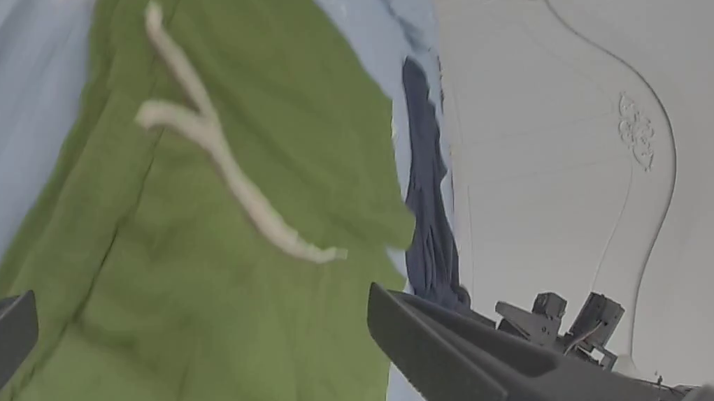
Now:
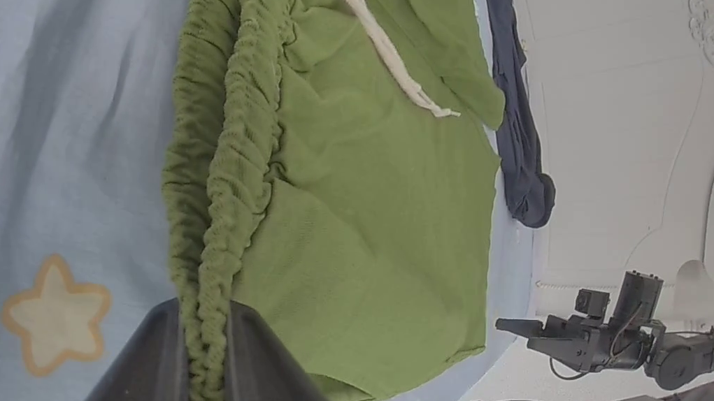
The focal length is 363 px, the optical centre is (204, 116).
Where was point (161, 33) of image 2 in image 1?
out of view
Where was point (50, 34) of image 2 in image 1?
out of view
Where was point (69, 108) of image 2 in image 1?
out of view
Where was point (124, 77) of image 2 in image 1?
out of view
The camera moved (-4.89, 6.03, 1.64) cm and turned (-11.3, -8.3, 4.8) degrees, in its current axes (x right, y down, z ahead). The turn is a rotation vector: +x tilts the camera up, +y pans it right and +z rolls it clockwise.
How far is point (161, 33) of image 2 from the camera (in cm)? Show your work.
In image 1: out of view, so can't triangulate
Estimated depth ≈ 13.5 cm
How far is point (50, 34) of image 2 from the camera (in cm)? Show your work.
In image 1: out of view, so can't triangulate
Estimated depth ≈ 10.9 cm
